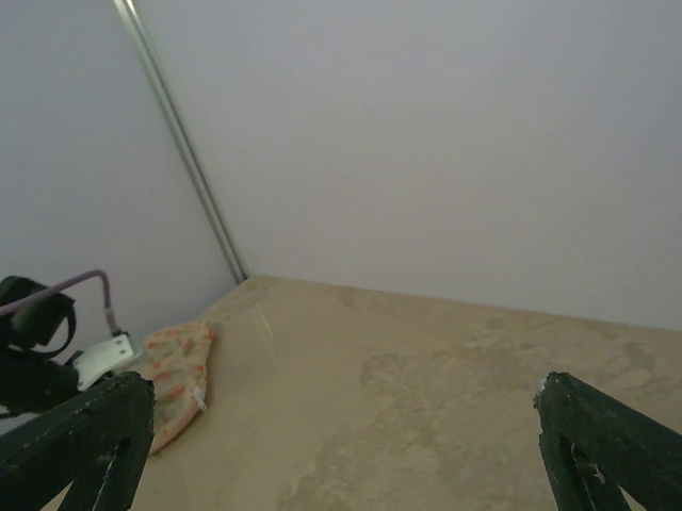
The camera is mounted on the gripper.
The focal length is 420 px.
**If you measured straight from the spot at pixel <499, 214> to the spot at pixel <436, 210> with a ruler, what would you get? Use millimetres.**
Somewhere around 93 mm.

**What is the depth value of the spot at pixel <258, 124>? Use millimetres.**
That's 747 mm.

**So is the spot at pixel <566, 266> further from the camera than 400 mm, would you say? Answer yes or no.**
Yes.

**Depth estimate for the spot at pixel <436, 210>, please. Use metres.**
It's 0.624 m away.

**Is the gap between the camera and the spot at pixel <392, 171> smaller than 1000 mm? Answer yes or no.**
Yes.

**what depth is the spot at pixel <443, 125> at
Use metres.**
About 0.550 m from the camera.

